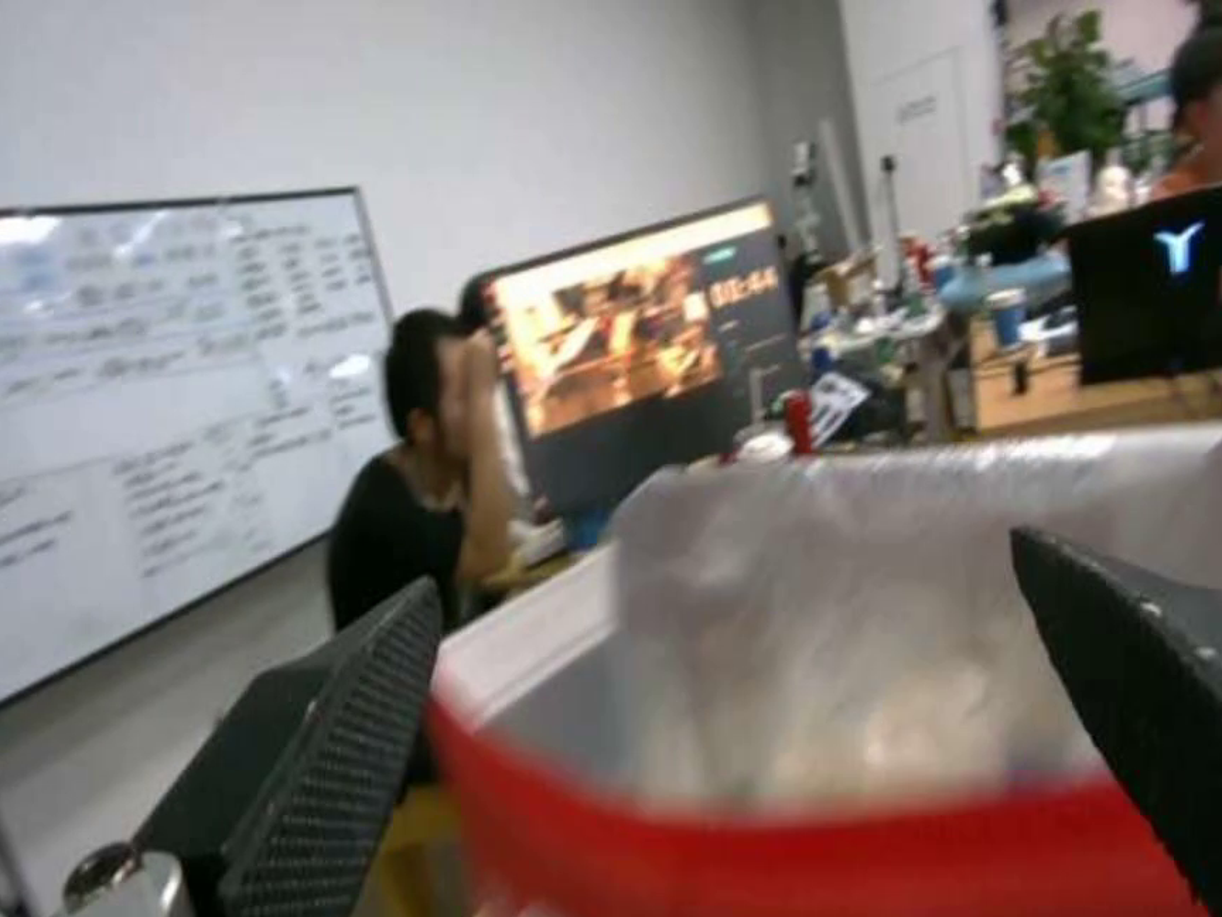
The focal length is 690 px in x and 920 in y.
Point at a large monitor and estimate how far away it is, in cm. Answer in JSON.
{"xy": [637, 353], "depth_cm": 139.1}
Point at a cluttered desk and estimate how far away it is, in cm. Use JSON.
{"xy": [1061, 382], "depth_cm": 150.3}
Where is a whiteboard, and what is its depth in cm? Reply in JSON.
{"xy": [157, 426], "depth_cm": 201.5}
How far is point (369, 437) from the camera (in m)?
2.645
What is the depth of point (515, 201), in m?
3.497
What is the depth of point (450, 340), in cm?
157.5
